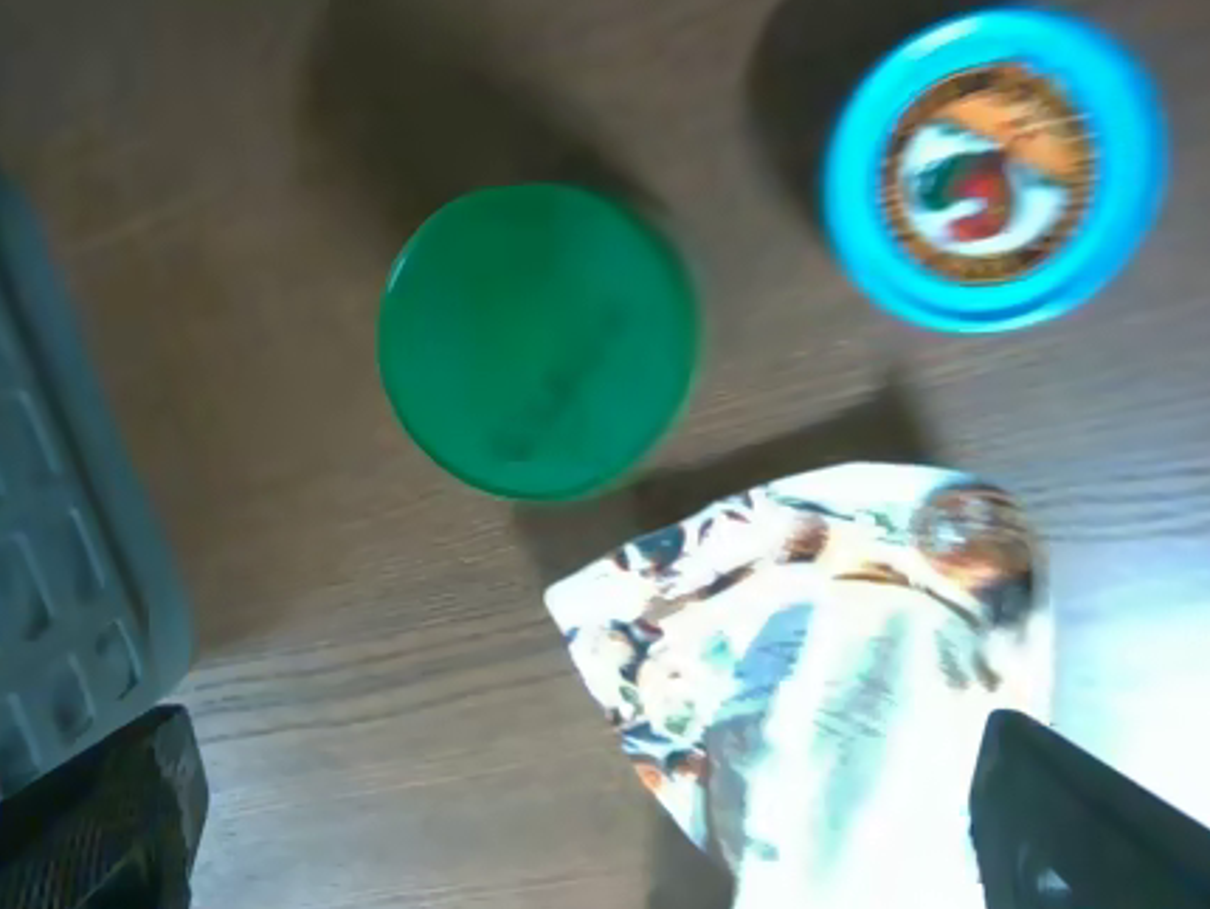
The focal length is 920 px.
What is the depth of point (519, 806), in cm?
30.8
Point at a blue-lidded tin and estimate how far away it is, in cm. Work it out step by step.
Pixel: (997, 159)
Opposite edges: (825, 170), (1163, 170)
Size in pixels = 1163 - 825 = 338 px
True size ≈ 7.5 cm
Depth = focal length · true size / size in pixels = 920 · 7.5 / 338 = 20.4 cm
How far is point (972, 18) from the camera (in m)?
0.204
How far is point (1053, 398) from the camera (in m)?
0.250
